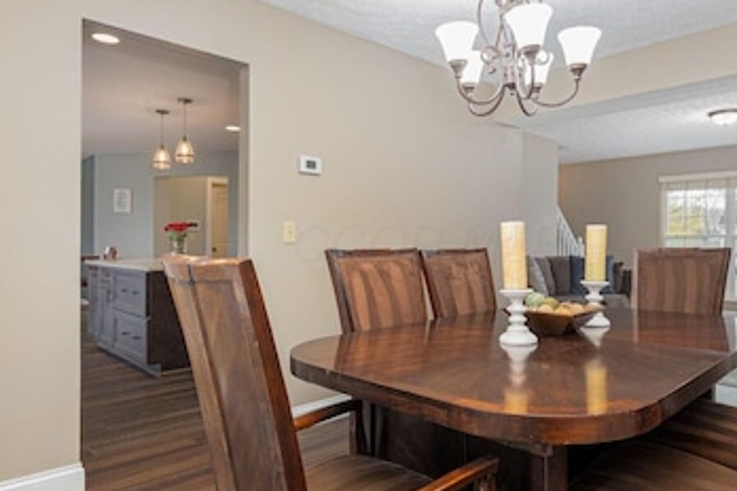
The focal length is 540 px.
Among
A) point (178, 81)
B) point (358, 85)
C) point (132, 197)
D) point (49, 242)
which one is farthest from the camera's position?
point (132, 197)

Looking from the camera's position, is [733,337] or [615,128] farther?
[615,128]

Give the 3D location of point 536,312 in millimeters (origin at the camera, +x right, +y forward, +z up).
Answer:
(586, 1780, -227)

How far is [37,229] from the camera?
2.39m

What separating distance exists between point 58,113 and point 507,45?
205cm

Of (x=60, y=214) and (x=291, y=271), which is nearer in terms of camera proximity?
(x=60, y=214)

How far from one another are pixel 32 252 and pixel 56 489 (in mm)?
983

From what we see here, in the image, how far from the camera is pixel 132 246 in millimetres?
9024

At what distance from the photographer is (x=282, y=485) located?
933 millimetres

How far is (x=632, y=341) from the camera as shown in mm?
1704

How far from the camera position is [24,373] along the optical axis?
7.79ft

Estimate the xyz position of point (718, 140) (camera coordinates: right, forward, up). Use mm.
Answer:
(4682, 6627, 1395)

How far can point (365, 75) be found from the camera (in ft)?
11.8

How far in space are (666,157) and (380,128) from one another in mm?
5962

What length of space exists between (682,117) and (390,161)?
3.81m

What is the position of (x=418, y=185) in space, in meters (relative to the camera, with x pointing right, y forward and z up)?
(0.40, 3.94, 0.45)

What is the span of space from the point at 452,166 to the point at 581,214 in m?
5.46

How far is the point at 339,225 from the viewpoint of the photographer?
348 centimetres

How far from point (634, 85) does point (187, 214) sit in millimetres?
7413

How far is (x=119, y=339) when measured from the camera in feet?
16.5

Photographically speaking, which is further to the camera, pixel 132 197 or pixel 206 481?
pixel 132 197

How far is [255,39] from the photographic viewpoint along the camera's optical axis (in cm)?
307

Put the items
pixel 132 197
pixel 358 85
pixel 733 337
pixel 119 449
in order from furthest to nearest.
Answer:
pixel 132 197
pixel 358 85
pixel 119 449
pixel 733 337
